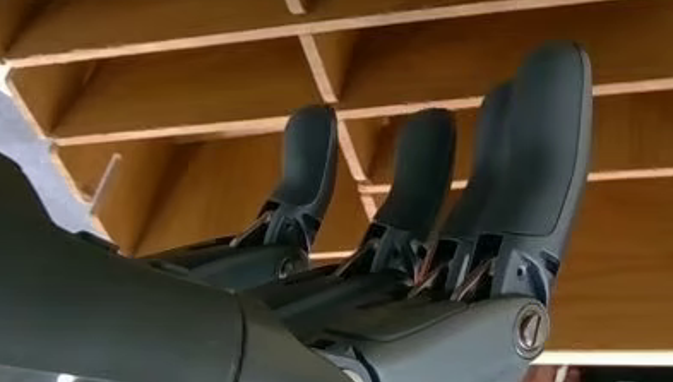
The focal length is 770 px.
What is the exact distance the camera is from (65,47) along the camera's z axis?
226 millimetres

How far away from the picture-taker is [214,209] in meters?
0.283

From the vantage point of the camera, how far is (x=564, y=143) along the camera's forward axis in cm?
13.7

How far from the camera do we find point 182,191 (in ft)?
0.958

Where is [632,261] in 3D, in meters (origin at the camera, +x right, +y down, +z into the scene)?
(0.089, 0.022, 0.222)

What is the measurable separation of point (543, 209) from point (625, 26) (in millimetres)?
68

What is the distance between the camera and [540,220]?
0.136 meters

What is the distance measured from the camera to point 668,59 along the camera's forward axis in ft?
0.541

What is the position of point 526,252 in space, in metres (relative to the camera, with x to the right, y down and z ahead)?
(0.034, 0.011, 0.135)

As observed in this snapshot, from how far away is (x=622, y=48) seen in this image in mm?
173

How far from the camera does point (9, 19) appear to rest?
23.6cm

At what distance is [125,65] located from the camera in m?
0.253

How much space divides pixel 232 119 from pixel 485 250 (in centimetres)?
10.2

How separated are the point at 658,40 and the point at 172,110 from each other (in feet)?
0.449

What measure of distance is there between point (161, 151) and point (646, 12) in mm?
182

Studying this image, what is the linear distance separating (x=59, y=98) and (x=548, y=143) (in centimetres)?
16.7

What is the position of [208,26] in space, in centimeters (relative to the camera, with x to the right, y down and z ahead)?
(-3.2, -4.2, 20.4)
